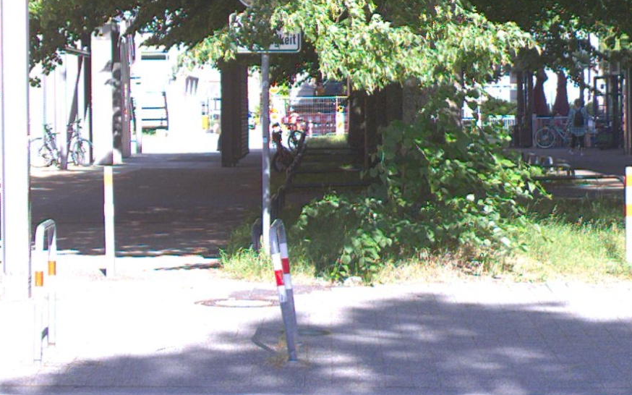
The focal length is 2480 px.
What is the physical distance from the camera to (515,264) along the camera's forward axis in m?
20.9

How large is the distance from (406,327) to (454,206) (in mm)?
4019

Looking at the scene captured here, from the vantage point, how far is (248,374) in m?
15.2

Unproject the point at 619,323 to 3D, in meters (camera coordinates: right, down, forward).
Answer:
(2.17, 0.89, 17.72)

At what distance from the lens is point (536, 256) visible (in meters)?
21.1

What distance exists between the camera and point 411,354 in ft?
52.4

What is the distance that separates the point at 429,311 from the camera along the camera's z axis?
1843 centimetres

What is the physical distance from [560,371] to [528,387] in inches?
24.7

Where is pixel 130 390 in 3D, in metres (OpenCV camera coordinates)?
(-1.08, 1.12, 14.57)

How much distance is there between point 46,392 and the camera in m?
14.5

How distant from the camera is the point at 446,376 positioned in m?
15.0

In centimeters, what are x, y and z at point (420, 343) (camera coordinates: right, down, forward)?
(70, 97, 1656)

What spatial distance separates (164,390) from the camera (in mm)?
14529

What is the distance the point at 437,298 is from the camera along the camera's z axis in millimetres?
19275

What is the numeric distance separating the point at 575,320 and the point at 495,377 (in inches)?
119
